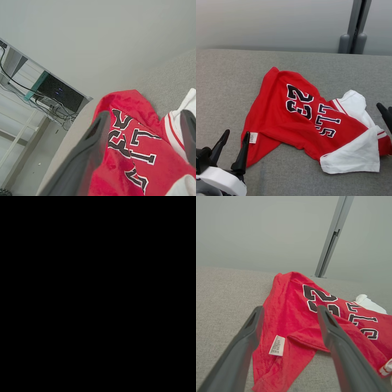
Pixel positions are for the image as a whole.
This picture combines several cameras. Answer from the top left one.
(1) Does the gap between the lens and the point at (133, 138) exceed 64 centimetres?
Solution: No.
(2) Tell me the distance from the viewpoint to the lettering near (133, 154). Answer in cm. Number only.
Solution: 24.3
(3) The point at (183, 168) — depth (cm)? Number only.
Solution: 17.1
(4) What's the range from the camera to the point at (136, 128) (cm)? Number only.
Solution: 26.8
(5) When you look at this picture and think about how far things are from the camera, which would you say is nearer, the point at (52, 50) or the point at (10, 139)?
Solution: point at (52, 50)
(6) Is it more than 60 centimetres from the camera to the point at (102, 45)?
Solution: Yes.
